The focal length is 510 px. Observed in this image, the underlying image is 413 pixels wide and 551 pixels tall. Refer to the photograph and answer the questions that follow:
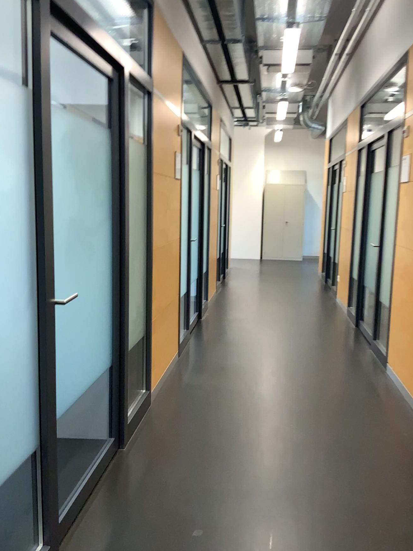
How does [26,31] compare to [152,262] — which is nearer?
[26,31]

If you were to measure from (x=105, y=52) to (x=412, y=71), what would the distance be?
8.02ft

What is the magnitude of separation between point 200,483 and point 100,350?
32.6 inches

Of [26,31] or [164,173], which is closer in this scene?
[26,31]

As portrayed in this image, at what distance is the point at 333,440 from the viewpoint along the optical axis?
2999 mm

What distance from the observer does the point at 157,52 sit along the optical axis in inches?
130

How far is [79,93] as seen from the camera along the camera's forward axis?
365 centimetres

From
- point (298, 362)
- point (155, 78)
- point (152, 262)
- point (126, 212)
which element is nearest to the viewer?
point (126, 212)

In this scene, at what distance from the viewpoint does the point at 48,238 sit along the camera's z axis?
176 centimetres

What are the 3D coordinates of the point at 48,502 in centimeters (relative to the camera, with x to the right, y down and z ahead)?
(-59, 84, 190)

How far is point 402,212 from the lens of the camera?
3.91 m

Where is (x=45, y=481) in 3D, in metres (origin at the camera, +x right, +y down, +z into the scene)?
(-0.59, 0.76, 1.89)

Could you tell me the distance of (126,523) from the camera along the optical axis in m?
2.20

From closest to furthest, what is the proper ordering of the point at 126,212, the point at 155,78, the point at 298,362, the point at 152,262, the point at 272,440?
the point at 126,212, the point at 272,440, the point at 155,78, the point at 152,262, the point at 298,362

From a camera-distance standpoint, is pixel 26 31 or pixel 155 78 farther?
pixel 155 78

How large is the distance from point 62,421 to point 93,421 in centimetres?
17

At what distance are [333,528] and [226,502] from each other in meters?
0.49

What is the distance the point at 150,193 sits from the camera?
3470mm

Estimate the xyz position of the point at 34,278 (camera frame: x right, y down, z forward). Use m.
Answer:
(-0.60, 0.01, 1.77)

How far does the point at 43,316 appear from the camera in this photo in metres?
1.79

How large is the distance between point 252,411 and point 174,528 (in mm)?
1305

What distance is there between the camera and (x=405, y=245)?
3853mm

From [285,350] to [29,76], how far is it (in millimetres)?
3635
